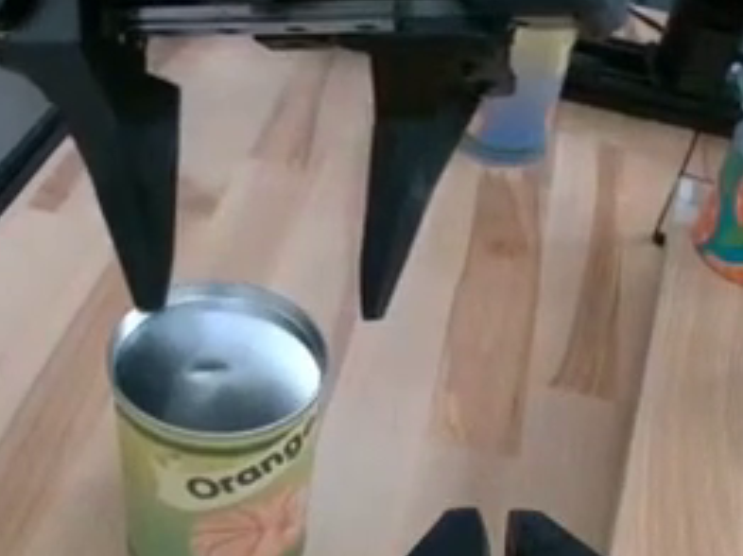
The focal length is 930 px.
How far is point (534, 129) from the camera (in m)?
0.55
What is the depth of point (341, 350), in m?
0.43
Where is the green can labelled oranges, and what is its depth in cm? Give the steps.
Pixel: (219, 449)
Edges: (120, 445), (310, 445)
Apparent span = 310 - 120 = 190 px
True span: about 5.8 cm
Distance = focal length * true span / apparent span = 930 * 5.8 / 190 = 28.4 cm
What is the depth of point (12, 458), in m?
0.36
